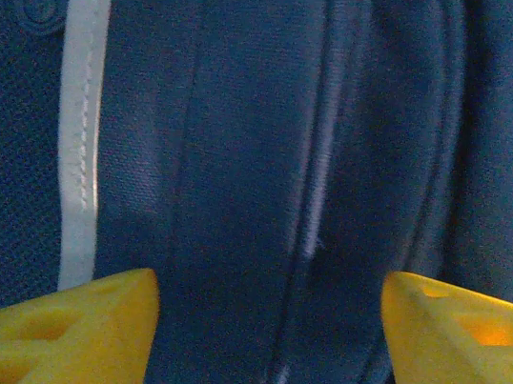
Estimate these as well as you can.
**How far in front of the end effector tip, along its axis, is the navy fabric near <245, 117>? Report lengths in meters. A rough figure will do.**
0.02

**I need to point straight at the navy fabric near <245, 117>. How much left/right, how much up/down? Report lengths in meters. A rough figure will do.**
0.01 to the left, 0.04 up

